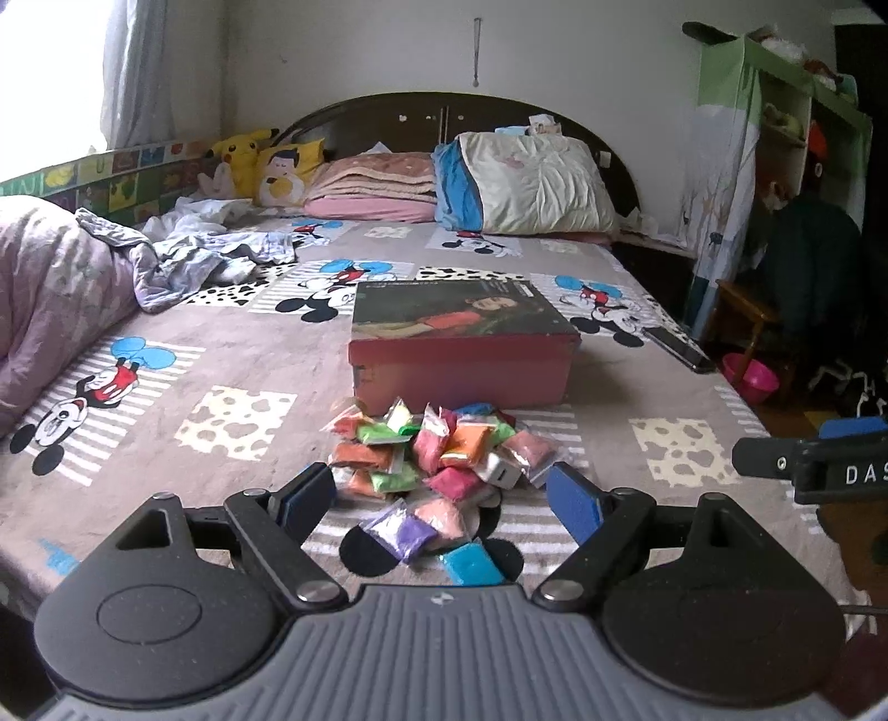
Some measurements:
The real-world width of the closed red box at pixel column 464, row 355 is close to 28.2 cm.
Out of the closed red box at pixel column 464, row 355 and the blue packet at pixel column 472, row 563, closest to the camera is the blue packet.
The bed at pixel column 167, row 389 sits 53.0 cm from the camera.
